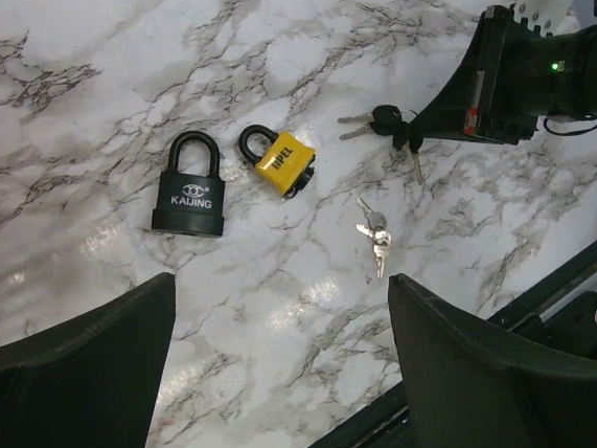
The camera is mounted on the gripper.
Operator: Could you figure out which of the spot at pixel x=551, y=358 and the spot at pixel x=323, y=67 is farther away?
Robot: The spot at pixel x=323, y=67
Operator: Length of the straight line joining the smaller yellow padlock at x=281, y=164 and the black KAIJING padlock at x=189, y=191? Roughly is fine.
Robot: 8 centimetres
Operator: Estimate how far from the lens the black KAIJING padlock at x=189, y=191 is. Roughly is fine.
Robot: 33 centimetres
